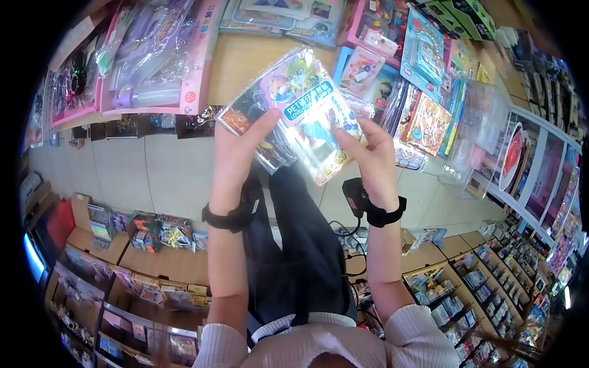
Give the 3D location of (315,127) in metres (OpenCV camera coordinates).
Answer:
(0.009, -0.072, 0.212)

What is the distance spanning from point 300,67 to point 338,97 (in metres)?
0.059

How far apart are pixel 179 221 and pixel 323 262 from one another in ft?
3.402

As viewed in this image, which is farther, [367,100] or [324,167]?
[367,100]

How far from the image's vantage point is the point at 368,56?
0.230 metres

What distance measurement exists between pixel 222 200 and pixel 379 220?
0.214 meters

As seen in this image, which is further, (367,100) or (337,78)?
(367,100)

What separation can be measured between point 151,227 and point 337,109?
1317 mm

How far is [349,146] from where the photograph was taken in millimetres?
219

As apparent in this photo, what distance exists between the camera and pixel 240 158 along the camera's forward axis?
181 mm

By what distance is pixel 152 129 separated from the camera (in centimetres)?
66.7

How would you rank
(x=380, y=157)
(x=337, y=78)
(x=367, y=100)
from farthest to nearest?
(x=367, y=100) > (x=337, y=78) > (x=380, y=157)

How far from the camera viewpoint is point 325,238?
1.855 ft

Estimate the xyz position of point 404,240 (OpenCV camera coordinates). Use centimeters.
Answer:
(86.8, 45.5, 148.8)

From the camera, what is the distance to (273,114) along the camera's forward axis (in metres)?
0.178

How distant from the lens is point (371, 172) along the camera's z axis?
8.63 inches

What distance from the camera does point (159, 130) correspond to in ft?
2.193

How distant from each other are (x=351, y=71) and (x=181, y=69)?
0.253m

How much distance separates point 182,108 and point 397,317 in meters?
0.453

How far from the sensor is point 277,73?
0.171 m

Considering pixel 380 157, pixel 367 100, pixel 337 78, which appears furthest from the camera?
pixel 367 100

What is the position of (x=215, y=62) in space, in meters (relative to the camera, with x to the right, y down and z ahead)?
(-0.141, -0.197, 0.219)
